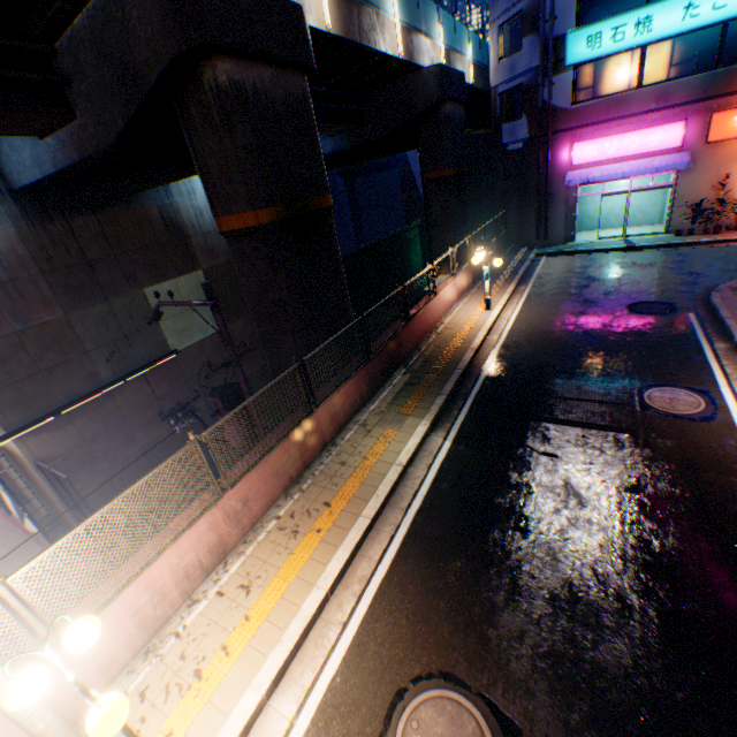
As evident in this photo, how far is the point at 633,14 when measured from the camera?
16.0 meters

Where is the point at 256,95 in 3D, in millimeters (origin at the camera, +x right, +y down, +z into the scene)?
(-2432, -5923, 7980)

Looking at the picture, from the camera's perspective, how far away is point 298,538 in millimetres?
6383

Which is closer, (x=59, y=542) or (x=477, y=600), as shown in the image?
(x=59, y=542)

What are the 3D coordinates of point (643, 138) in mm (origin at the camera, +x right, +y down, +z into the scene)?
(13311, -11134, 17859)

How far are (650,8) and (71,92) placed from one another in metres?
22.2

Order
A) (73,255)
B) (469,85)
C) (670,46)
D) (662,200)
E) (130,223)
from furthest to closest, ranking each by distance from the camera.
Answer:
(469,85), (662,200), (670,46), (130,223), (73,255)

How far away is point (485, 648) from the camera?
4621 mm

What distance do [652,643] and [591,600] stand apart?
685 millimetres

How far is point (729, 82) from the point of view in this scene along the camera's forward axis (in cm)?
1573

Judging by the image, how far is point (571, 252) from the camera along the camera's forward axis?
20000 millimetres

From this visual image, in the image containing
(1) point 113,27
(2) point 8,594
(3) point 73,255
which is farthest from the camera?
(3) point 73,255

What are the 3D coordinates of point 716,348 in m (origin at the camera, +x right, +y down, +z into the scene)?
(9.02, -0.52, 9.55)

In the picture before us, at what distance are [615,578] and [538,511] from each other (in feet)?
4.44

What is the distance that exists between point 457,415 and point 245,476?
5095mm

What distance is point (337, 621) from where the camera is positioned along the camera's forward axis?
17.2ft

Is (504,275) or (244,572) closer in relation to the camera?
(244,572)

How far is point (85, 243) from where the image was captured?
44.5 ft

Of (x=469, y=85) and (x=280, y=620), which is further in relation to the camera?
(x=469, y=85)

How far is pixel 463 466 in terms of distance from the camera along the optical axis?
7.47 meters

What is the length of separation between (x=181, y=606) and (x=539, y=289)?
1624 cm

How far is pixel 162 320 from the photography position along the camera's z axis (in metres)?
16.2

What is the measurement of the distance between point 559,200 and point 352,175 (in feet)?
162
